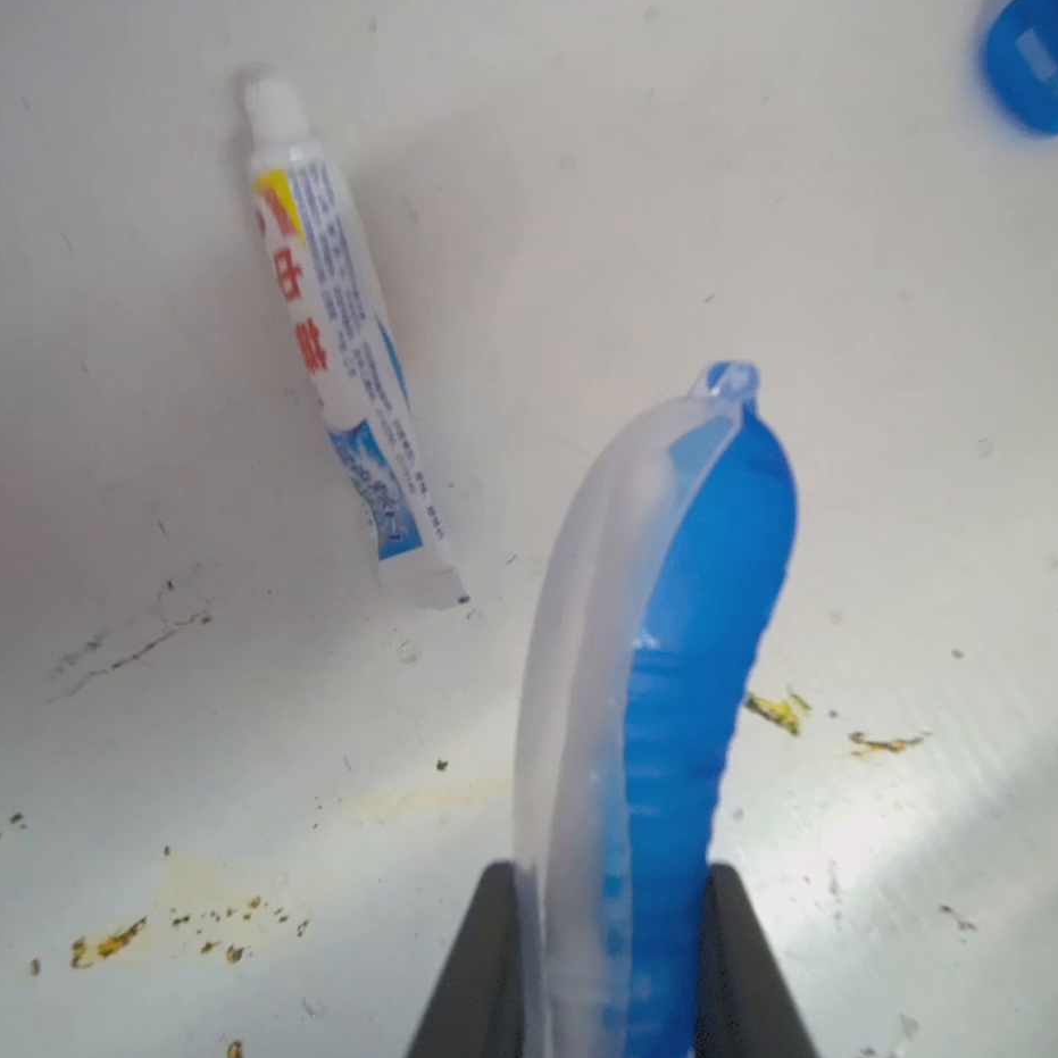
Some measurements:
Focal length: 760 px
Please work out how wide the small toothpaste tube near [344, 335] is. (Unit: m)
~0.019 m.

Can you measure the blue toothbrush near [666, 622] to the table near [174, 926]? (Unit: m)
~0.133 m.

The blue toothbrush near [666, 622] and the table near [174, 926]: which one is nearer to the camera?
The blue toothbrush.

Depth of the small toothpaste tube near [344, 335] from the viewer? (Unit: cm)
~16.0 cm.

